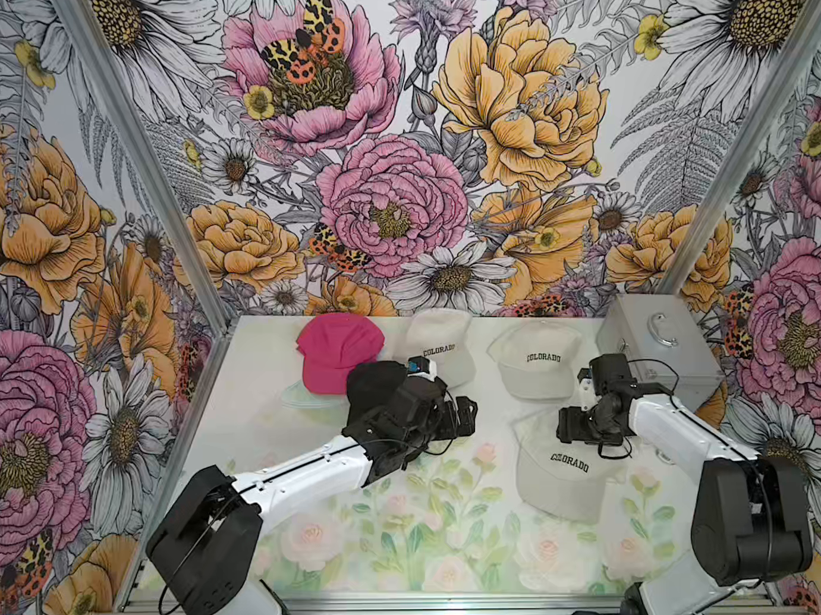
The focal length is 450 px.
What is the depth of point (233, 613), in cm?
55.1
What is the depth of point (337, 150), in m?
0.92
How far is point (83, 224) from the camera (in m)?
0.76
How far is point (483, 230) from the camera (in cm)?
106.4
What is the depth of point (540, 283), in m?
1.19
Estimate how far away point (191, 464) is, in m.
0.98
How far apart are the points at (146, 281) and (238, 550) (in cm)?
72.5
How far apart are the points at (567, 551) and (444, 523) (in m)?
0.24
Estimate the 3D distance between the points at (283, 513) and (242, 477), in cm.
6.1
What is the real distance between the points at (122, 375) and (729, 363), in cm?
124.5
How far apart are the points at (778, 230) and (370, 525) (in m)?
0.95
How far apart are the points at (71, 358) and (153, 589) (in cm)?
43.3
